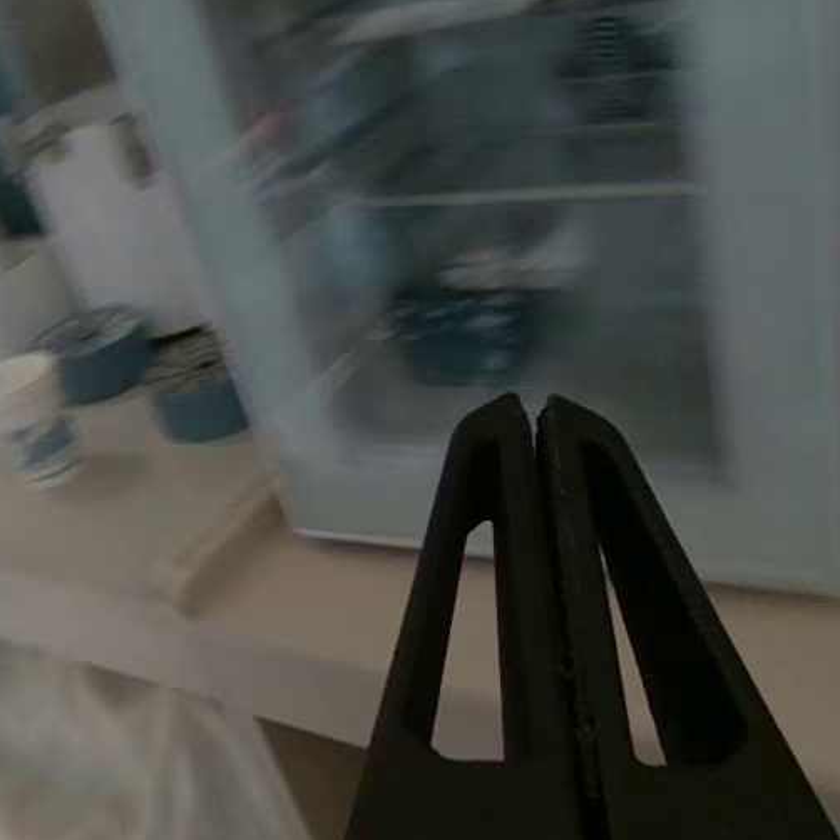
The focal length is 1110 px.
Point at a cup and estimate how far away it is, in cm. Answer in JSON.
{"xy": [12, 392], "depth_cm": 90.1}
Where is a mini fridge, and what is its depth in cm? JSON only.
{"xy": [517, 107], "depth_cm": 81.9}
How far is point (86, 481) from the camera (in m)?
0.95
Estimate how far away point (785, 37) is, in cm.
45.7
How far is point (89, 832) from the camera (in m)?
1.27
